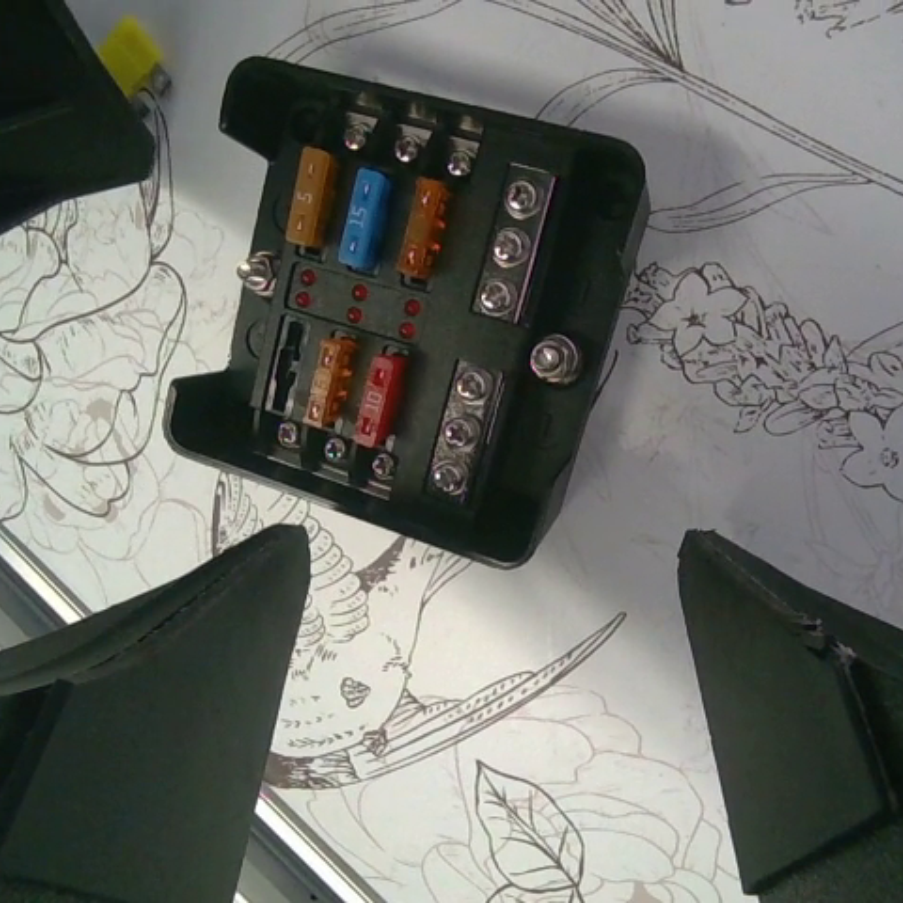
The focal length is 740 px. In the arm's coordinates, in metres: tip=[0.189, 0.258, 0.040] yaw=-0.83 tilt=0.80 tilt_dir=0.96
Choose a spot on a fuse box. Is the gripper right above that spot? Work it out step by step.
Fuse box: at (443, 254)
Spot straight below the gripper: (479, 542)
Offset right in the picture ≈ -0.008 m
Offset up in the picture ≈ 0.058 m
Picture right, in the arm's axes = (cos(yaw), sin(yaw)) = (cos(-0.83), sin(-0.83)) = (0.675, -0.738)
Picture up, in the arm's axes = (-sin(yaw), cos(yaw)) = (0.738, 0.675)
Move = offset right × picture right + offset up × picture up = -0.008 × (0.675, -0.738) + 0.058 × (0.738, 0.675) = (0.037, 0.045) m
New position = tip + move = (0.189, 0.258) + (0.037, 0.045) = (0.226, 0.303) m
Distance to move = √(0.037² + 0.045²) = 0.058 m
Lined up (within 0.02 m)? 0.058 ≥ 0.02, so no
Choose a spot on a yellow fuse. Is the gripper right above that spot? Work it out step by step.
Yellow fuse: at (316, 168)
Spot straight below the gripper: (479, 542)
Offset right in the picture ≈ -0.032 m
Offset up in the picture ≈ 0.075 m
Picture right, in the arm's axes = (cos(yaw), sin(yaw)) = (cos(-0.83), sin(-0.83)) = (0.675, -0.738)
Picture up, in the arm's axes = (-sin(yaw), cos(yaw)) = (0.738, 0.675)
Move = offset right × picture right + offset up × picture up = -0.032 × (0.675, -0.738) + 0.075 × (0.738, 0.675) = (0.034, 0.074) m
New position = tip + move = (0.189, 0.258) + (0.034, 0.074) = (0.223, 0.332) m
Distance to move = √(0.034² + 0.074²) = 0.081 m
Lined up (within 0.02 m)? 0.081 ≥ 0.02, so no
